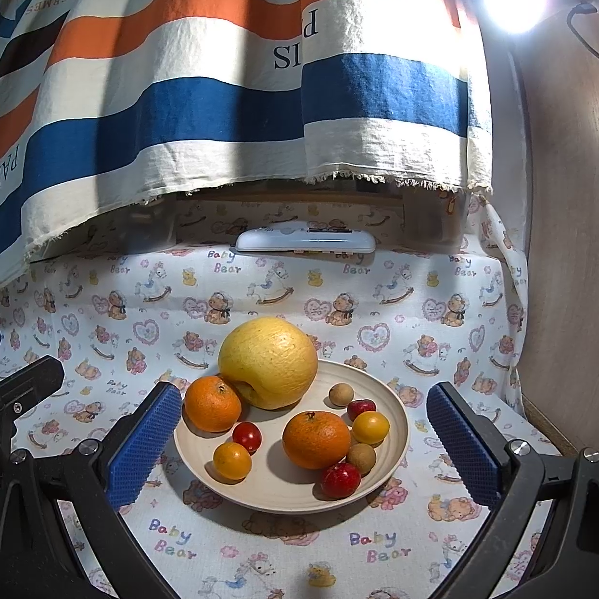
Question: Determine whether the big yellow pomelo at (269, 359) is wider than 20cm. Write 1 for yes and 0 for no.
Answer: 0

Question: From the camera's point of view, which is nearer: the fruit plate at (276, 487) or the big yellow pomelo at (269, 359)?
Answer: fruit plate

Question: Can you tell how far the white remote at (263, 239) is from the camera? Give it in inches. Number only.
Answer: 11.3

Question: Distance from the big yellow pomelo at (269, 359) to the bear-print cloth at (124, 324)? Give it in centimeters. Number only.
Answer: 20.5

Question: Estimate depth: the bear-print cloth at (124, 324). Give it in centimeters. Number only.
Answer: 30.9

